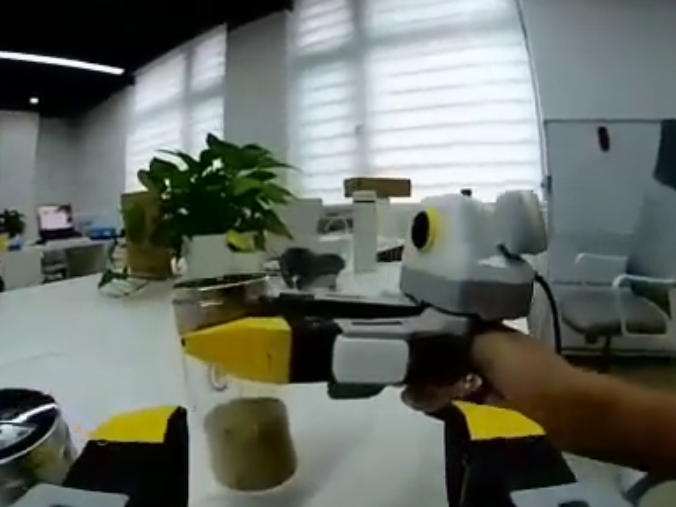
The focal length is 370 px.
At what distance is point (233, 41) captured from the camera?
2704 mm

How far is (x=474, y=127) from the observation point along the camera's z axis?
2.004 metres

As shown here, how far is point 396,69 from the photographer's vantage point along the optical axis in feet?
7.091

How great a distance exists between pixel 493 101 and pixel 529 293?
212.5 cm

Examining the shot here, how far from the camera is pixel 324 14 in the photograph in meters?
2.321

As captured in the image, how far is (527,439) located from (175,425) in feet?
0.322

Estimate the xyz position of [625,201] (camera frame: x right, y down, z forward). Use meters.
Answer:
(1.433, -0.246, 1.413)

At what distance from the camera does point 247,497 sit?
0.643 ft

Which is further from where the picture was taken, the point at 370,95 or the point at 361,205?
the point at 370,95

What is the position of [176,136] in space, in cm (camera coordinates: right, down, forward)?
(-153.4, -112.1, 318.0)

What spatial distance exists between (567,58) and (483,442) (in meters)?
2.294

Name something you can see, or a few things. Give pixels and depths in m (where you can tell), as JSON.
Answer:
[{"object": "seasoning bottle", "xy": [245, 418], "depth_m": 0.163}, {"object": "potted plant", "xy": [206, 206], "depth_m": 0.790}, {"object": "squat metal tin", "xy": [0, 448]}]

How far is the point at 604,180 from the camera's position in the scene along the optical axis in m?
1.458

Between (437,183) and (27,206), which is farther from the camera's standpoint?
(27,206)

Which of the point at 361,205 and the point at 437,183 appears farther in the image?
the point at 437,183

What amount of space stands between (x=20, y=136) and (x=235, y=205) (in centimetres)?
477.4

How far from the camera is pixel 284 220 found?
1256mm

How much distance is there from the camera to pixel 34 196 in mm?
3519
